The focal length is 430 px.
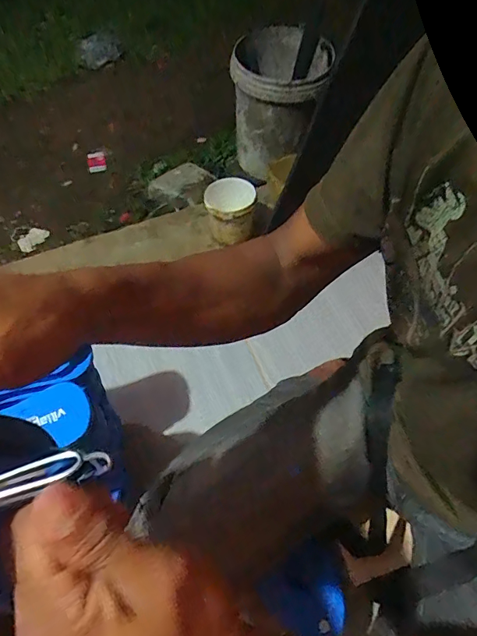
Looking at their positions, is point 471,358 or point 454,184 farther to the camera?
point 471,358

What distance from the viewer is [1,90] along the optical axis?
1978mm

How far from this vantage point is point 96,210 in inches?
58.03

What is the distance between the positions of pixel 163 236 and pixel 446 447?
35.24 inches

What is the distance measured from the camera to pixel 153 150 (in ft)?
5.346

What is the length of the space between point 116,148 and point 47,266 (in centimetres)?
65.3

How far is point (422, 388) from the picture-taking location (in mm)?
351

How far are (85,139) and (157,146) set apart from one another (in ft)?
0.851

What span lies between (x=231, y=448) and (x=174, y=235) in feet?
2.524

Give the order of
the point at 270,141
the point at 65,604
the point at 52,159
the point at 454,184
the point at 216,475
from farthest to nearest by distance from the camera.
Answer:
the point at 52,159 > the point at 270,141 > the point at 216,475 > the point at 454,184 > the point at 65,604

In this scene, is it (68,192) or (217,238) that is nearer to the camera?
(217,238)

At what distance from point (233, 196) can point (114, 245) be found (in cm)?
33.0

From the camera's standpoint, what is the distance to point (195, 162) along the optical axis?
1.472 m

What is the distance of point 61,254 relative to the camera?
3.539 feet

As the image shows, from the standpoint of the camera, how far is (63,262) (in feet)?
3.505

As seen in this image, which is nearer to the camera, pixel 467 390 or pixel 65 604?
pixel 65 604

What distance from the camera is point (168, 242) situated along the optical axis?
1.106 meters

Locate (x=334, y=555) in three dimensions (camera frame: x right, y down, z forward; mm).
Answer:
(117, 288, 526)

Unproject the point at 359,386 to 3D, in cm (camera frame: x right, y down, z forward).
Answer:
(13.6, 7.6, 48.4)

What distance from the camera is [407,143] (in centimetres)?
26.7

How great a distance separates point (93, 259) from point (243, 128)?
24.34 inches

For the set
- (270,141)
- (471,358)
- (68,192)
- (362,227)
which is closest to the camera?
(471,358)

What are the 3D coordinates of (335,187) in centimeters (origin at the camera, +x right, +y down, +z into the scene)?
(6.9, -9.3, 31.0)
